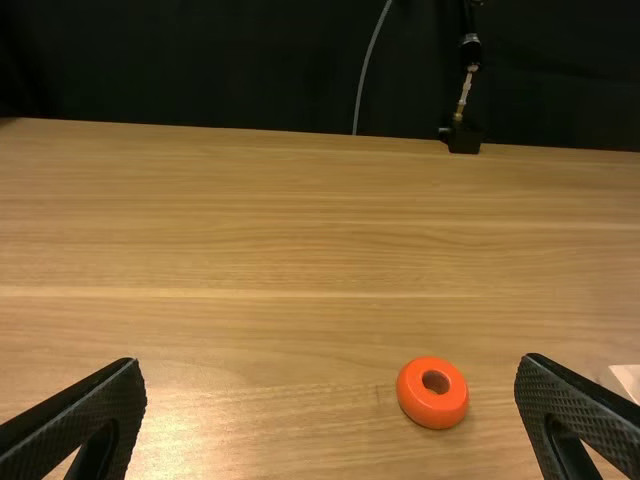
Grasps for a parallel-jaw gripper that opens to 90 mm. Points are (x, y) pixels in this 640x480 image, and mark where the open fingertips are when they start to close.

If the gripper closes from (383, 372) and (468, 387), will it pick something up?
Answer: Yes

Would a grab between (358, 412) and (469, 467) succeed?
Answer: No

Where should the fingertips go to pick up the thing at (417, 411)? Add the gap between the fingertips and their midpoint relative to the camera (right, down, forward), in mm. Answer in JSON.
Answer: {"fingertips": [[381, 373], [481, 428]], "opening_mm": 65, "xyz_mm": [65, 100, 241]}

